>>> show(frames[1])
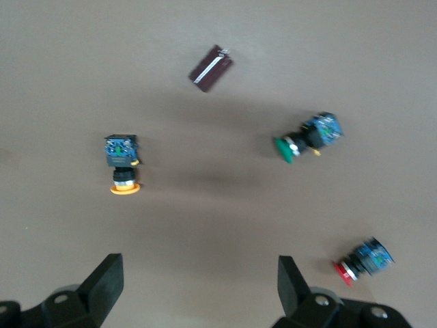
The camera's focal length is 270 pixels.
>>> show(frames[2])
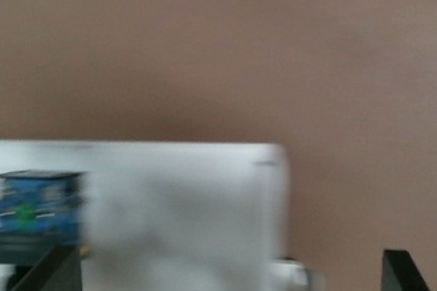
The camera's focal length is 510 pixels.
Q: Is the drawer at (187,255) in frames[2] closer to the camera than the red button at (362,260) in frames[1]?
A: yes
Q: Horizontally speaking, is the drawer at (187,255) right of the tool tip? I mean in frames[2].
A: no
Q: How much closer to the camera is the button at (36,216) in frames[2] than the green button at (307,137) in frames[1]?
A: 11.8 centimetres
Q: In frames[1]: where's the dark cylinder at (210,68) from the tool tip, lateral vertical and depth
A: right 0.1 centimetres, up 15.5 centimetres, forward 16.7 centimetres
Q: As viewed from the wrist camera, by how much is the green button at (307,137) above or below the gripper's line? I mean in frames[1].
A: up 7.5 centimetres
